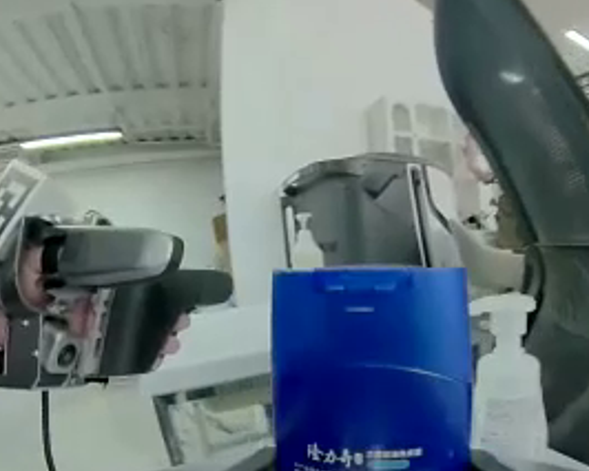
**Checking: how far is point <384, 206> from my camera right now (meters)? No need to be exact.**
1.2 metres

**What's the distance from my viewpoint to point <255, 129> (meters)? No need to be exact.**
1.6 metres

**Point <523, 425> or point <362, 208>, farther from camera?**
point <362, 208>

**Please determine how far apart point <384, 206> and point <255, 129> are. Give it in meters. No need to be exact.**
0.8 metres

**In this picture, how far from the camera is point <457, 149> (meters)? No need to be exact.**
2.7 metres

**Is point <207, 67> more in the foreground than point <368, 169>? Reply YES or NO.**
NO

